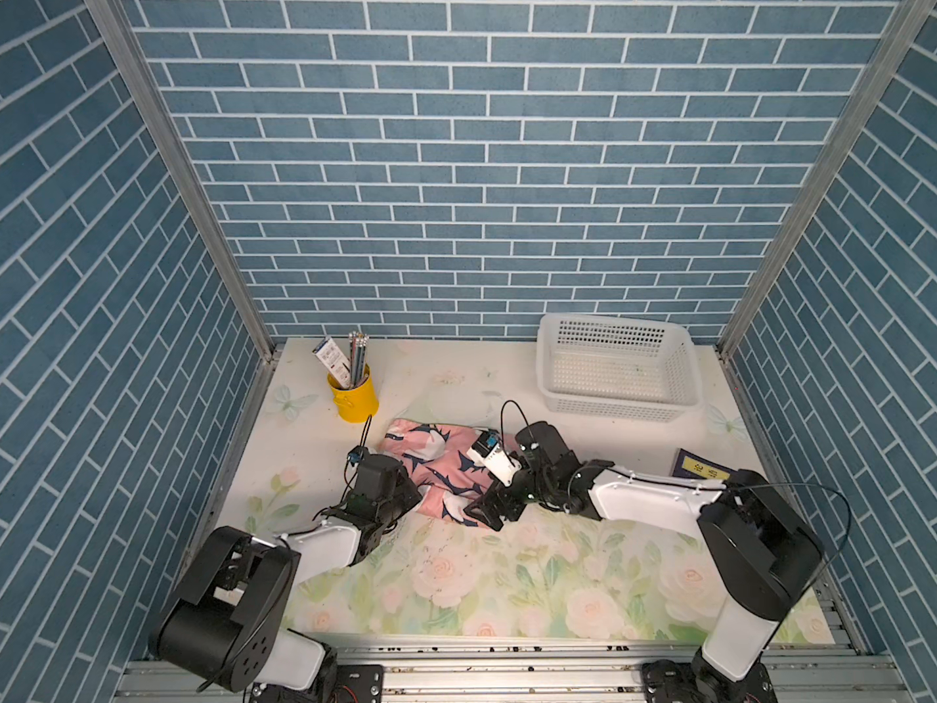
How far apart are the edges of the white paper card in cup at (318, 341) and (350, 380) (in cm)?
10.8
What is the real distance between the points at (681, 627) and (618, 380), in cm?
54.7
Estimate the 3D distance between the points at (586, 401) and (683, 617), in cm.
43.4
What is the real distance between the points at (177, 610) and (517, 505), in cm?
50.6
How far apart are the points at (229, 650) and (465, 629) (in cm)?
46.5
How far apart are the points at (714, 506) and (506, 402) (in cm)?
33.6
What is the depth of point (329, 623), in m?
0.819
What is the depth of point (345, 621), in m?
0.824
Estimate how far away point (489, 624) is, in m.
0.817
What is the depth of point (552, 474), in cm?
71.9
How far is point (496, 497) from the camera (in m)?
0.791
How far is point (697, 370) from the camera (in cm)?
105.4
